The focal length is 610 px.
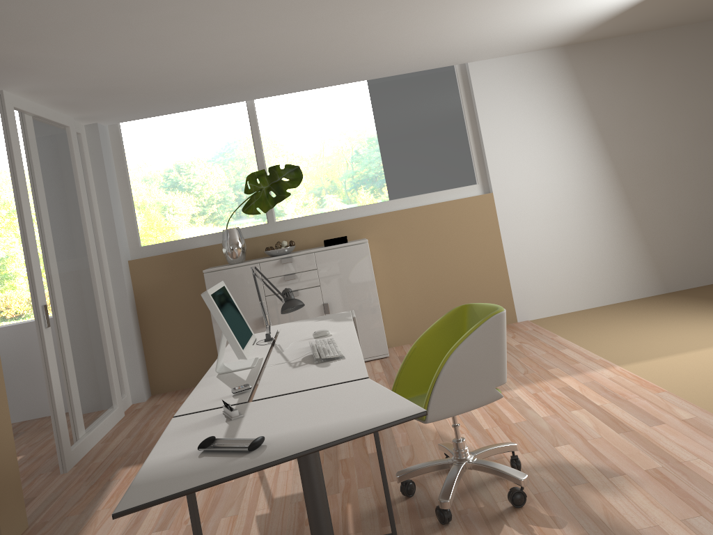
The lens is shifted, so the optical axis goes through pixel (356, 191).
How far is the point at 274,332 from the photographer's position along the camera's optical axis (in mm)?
3967

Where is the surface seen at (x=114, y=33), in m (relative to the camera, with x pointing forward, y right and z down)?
(3.53, -1.39, -0.91)

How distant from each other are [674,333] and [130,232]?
4876mm

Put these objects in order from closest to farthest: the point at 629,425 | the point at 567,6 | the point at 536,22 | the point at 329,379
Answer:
1. the point at 329,379
2. the point at 629,425
3. the point at 567,6
4. the point at 536,22

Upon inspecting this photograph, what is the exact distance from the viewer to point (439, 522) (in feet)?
8.56

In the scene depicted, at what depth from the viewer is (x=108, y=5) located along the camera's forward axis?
311 cm

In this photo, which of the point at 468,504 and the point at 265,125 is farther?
the point at 265,125

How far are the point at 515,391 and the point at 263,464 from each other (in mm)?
2688

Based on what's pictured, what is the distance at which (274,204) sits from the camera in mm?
5698

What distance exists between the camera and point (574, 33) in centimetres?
573

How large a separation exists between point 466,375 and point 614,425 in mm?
1143

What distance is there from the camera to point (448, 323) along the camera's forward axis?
3053mm

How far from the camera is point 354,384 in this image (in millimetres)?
2441

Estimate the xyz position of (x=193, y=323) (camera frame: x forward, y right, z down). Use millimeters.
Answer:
(5891, -1570, 1267)

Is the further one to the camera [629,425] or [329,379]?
[629,425]

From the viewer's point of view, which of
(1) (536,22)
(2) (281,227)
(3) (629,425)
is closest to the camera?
(3) (629,425)

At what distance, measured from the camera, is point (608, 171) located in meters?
6.16

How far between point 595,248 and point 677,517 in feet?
13.2

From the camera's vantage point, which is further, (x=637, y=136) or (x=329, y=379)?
(x=637, y=136)

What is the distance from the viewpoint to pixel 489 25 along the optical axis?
486cm

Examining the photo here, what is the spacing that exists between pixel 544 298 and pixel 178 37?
168 inches

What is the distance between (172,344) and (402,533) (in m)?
3.84

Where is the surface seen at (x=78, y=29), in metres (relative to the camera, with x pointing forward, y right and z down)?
(3.36, -1.53, -0.89)
